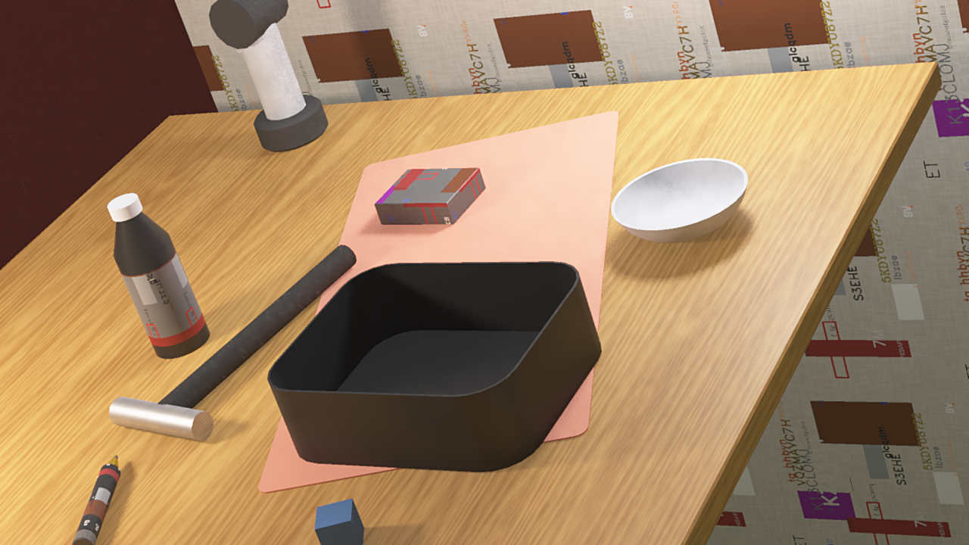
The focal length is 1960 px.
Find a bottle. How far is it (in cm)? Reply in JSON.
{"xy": [156, 281], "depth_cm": 186.7}
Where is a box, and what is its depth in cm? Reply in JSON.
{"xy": [430, 196], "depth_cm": 199.1}
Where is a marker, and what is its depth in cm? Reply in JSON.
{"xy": [98, 504], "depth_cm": 168.1}
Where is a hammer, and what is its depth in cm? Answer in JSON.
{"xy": [229, 359], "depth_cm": 182.9}
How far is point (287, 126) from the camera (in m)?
2.250
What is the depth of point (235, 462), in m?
1.708
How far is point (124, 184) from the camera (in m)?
2.326
